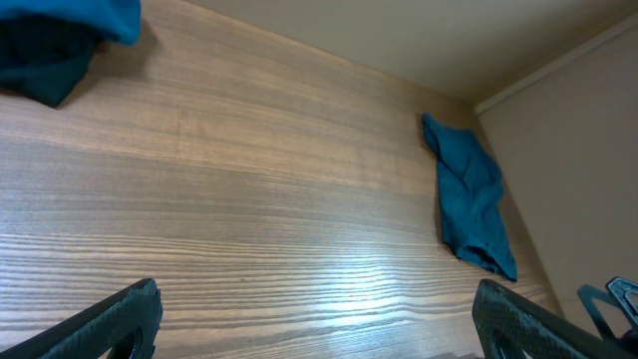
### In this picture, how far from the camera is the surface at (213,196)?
Depth: 0.499 m.

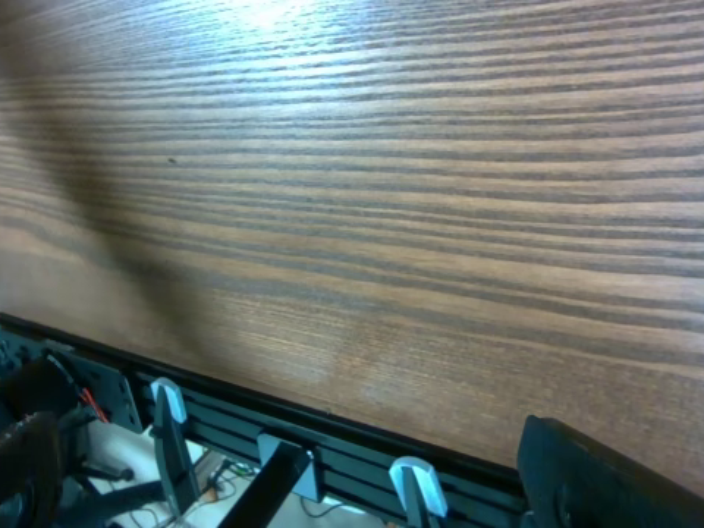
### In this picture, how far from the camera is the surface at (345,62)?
Depth: 0.222 m.

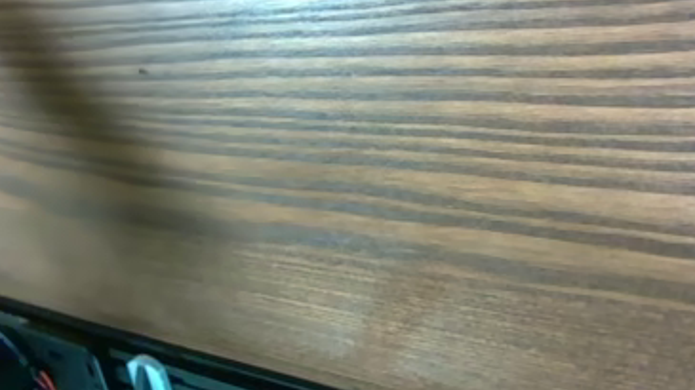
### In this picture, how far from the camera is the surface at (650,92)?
Depth: 0.200 m.

